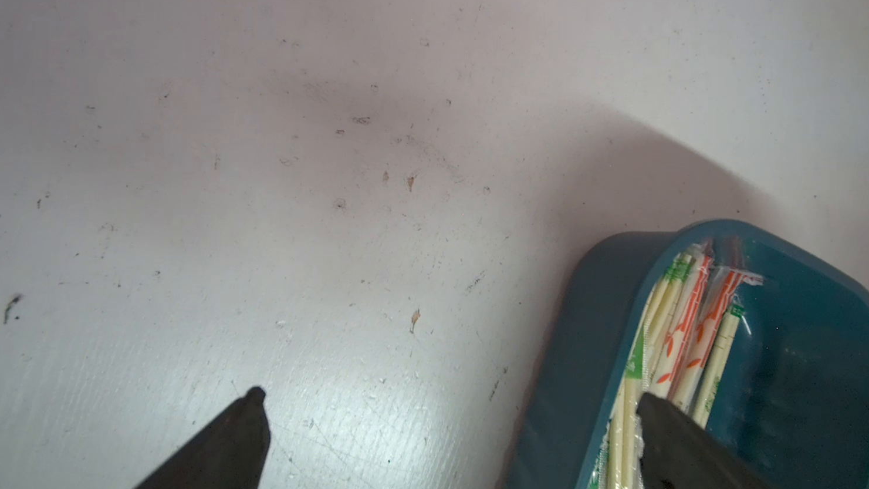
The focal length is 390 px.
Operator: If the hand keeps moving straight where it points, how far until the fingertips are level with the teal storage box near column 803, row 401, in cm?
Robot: 8.5
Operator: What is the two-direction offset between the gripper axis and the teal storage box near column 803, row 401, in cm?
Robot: right by 20.0, then down by 10.5
